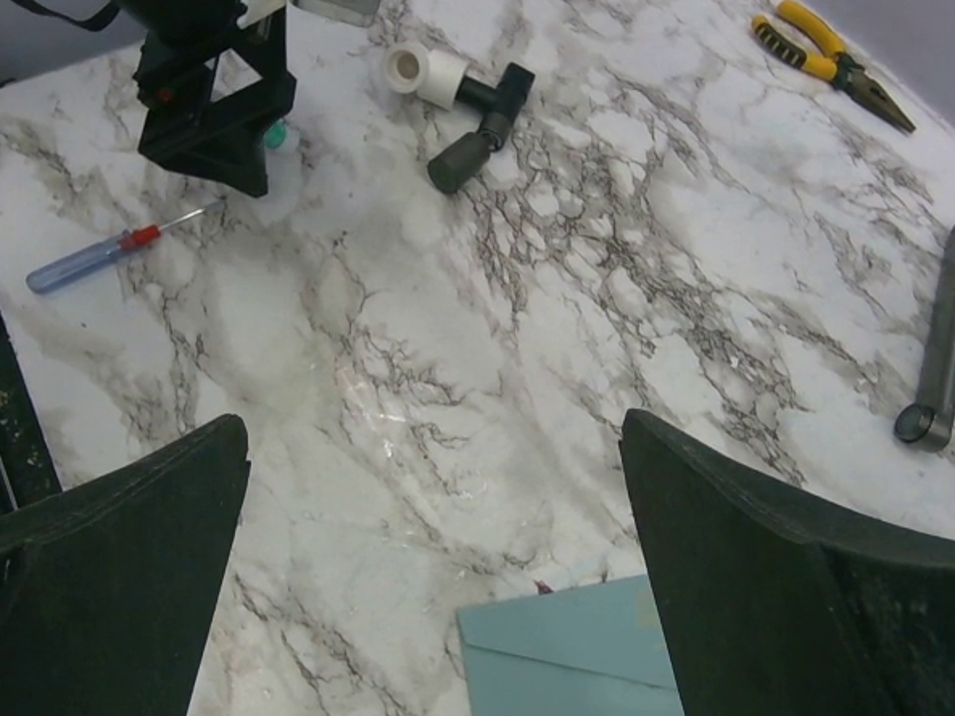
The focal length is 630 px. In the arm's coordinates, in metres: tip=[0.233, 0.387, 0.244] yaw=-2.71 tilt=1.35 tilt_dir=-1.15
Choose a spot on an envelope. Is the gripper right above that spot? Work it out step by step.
Envelope: pixel (577, 655)
Where the gripper would land: (420, 569)
Gap right in the picture ≈ 0.084 m
Gap up in the picture ≈ -0.044 m
Picture right, in the arm's axes = (cos(yaw), sin(yaw)) = (cos(-2.71), sin(-2.71)) = (-0.908, -0.418)
Picture up, in the arm's axes = (-sin(yaw), cos(yaw)) = (0.418, -0.908)
Move = gap right · picture right + gap up · picture up = 0.084 · (-0.908, -0.418) + (-0.044) · (0.418, -0.908) = (-0.095, 0.005) m
New position = tip + move = (0.233, 0.387) + (-0.095, 0.005) = (0.138, 0.392) m
Length of the move = √((-0.095)² + 0.005²) = 0.095 m
Lined up (within 0.02 m)? 0.095 ≥ 0.02, so no
